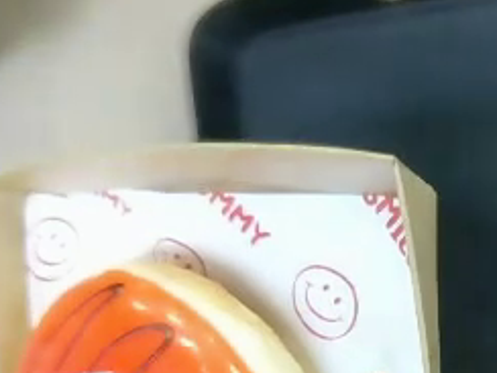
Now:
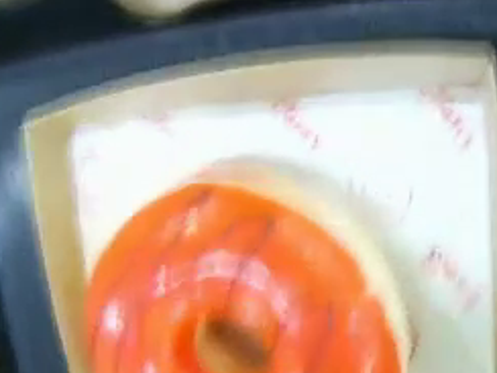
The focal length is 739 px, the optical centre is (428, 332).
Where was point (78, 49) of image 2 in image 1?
[332, 19]
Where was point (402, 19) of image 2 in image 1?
out of view
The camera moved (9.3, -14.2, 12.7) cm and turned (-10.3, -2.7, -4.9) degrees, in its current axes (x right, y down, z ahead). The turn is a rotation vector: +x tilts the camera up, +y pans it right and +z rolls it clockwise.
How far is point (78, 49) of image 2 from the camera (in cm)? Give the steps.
Match in image 1: (332, 19)
Lens distortion: too large to triangulate
Depth by eye ≈ 20.4 cm
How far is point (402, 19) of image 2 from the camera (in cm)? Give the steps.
Match in image 1: out of view, so can't triangulate
Depth by eye ≈ 18.4 cm
